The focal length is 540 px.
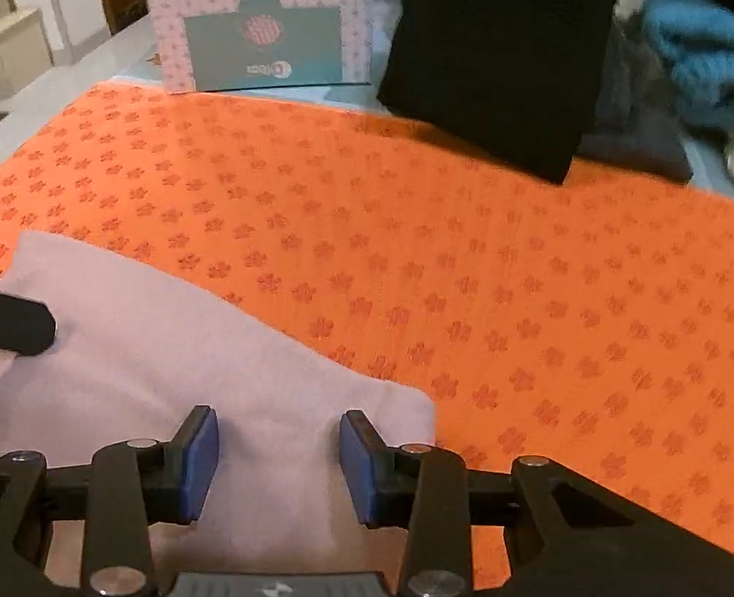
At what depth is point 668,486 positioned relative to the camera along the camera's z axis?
0.625ft

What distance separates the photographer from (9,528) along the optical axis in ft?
0.19

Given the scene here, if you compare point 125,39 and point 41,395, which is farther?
point 125,39

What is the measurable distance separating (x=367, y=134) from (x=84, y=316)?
22.6cm

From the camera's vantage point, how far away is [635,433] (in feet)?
0.68

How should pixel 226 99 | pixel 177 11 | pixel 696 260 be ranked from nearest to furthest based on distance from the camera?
pixel 696 260
pixel 177 11
pixel 226 99

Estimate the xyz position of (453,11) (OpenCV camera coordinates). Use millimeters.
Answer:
(61, -180, 309)

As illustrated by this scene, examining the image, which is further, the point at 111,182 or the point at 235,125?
the point at 235,125

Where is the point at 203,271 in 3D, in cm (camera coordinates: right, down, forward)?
(-7.9, -1.3, 25.5)

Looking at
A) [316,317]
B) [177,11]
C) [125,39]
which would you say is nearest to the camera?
[316,317]

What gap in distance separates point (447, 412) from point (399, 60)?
0.686ft

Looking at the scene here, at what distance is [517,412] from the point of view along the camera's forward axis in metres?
0.21

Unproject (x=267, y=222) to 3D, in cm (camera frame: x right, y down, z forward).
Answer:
(-5.2, -4.0, 28.1)

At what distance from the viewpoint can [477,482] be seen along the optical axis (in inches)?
3.68

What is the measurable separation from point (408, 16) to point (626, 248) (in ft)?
0.62

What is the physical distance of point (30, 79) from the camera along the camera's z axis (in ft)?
6.85

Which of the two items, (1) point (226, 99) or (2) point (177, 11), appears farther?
(1) point (226, 99)

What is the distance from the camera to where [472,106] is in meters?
0.31

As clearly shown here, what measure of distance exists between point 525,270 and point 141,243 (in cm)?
19.8

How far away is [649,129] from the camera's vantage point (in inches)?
12.49

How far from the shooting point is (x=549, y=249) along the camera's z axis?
27.5cm

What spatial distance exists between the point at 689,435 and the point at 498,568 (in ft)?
0.36

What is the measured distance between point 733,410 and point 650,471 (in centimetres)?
6.4
